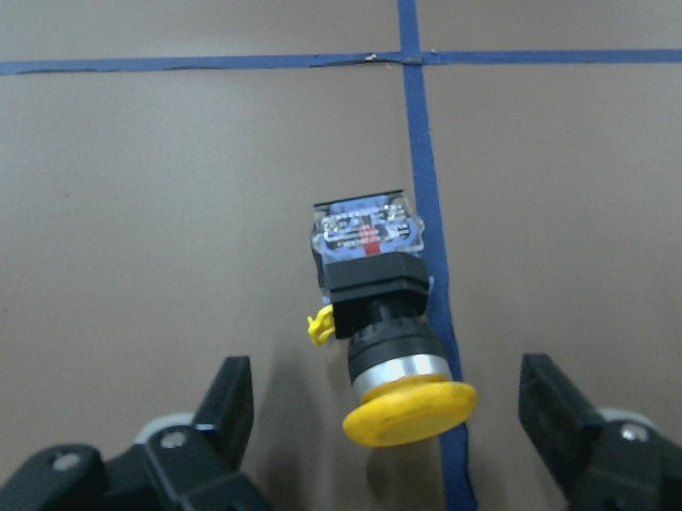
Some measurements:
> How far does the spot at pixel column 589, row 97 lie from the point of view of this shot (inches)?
9 inches.
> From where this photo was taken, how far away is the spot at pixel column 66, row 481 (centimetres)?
9 centimetres.
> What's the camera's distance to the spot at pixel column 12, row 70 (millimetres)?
245 millimetres.
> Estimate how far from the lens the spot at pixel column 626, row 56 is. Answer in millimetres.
251 millimetres.
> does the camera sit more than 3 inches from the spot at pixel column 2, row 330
Yep.
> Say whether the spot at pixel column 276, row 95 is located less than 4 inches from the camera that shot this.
Nope.
